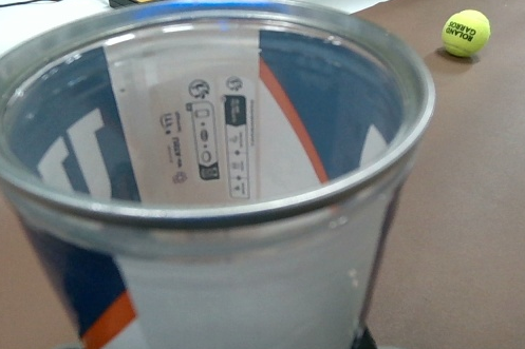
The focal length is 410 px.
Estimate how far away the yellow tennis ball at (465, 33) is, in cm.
65.8
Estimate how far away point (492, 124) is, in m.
0.492
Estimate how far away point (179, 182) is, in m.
0.160
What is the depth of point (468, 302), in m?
0.289
